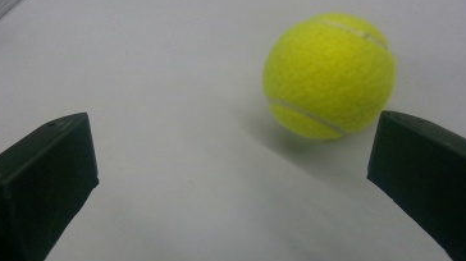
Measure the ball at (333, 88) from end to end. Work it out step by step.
Actual size ≈ 5.9 cm
Endpoints: (307, 21), (351, 132)
Apparent size = √((351 − 307)² + (132 − 21)²) = 119 px
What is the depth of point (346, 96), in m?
0.12
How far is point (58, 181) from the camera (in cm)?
6.9
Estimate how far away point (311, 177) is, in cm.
16.3
